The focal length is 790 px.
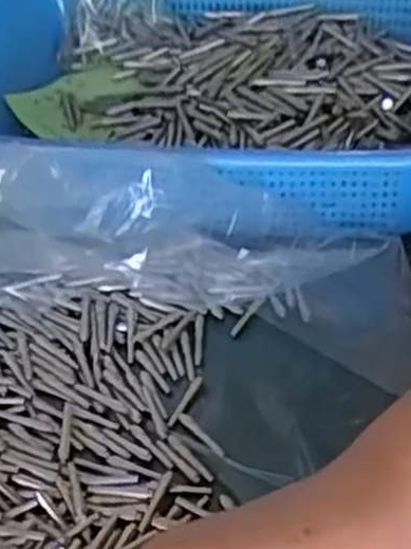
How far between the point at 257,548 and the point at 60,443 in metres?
0.166

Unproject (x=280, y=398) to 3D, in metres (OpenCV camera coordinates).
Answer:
(0.035, 0.057, 0.362)

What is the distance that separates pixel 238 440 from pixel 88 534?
0.078m

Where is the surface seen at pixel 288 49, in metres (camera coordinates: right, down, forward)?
(0.050, -0.131, 0.498)

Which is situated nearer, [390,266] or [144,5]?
[390,266]

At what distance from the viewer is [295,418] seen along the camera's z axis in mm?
352

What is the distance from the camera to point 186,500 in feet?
1.090

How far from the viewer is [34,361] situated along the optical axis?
0.390 meters

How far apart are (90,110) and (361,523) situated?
369 mm

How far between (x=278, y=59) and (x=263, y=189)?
131mm

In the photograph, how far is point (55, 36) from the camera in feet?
1.793

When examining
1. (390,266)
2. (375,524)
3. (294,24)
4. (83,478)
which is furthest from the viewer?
(294,24)

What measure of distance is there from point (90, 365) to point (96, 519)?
0.082 meters

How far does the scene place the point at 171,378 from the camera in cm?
38.0

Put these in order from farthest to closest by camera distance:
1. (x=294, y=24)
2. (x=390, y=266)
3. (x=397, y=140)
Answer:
(x=294, y=24), (x=397, y=140), (x=390, y=266)

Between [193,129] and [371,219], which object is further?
[193,129]

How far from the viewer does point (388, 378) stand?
0.362 metres

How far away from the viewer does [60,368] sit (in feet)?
1.264

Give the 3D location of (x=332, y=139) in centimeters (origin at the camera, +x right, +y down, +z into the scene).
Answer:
(7.0, -7.3, 45.4)

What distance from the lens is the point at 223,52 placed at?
507 mm

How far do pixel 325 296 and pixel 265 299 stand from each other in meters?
0.030

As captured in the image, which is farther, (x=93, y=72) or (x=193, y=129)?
(x=93, y=72)

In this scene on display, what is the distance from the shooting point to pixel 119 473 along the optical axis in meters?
0.344
